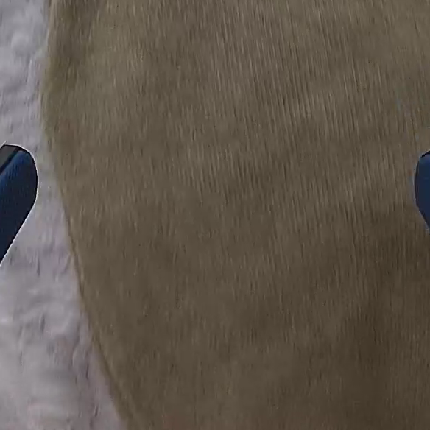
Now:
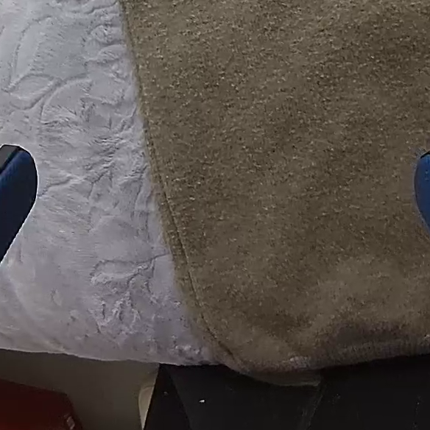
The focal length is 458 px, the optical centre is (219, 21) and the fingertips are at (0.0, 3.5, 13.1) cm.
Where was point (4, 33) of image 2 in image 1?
out of view
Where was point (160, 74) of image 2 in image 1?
[98, 239]
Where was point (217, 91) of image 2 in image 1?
[173, 267]
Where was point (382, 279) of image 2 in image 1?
out of view
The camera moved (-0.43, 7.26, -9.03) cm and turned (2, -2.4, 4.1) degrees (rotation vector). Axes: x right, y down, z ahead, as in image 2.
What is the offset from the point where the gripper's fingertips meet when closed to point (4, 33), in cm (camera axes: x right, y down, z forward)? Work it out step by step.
In image 1: out of view, so can't triangulate
Estimated depth ~ 30.1 cm
Right of the camera ~ -15.4 cm
Down from the camera ~ 0.9 cm
Offset = (right, down, depth) - fingertips = (-15.4, 0.9, 30.1) - (0.0, 3.5, 13.1) = (-15.4, -2.6, 17.0) cm
Between the fingers? no
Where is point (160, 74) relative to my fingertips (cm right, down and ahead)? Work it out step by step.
In image 1: (98, 239)
Lens distortion: too large to triangulate
Estimated depth ~ 26.1 cm
Right of the camera = (x - centre x) * depth / focal length = (160 - 219) * 26.1 / 458 = -3.4 cm
Down from the camera = (y - centre y) * depth / focal length = (74 - 21) * 26.1 / 458 = 3.0 cm
Offset = (right, down, depth) - fingertips = (-3.4, 3.0, 26.1) - (0.0, 3.5, 13.1) = (-3.4, -0.5, 13.0) cm
Between the fingers? no
